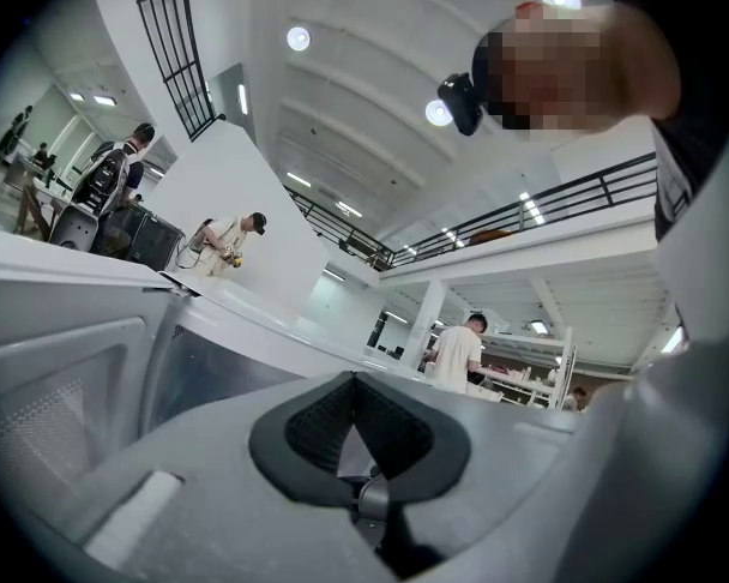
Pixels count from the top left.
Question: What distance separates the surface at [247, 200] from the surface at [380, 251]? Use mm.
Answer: ~3892 mm

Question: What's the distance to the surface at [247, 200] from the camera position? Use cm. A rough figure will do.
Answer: The camera is 236 cm from the surface at [247, 200].

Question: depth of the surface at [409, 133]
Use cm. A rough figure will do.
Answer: Maybe 324 cm.

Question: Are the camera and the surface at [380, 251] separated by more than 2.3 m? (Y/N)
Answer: Y

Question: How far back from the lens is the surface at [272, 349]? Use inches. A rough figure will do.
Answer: About 6 in from the camera.

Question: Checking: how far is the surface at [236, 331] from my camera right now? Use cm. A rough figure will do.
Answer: Its depth is about 13 cm.

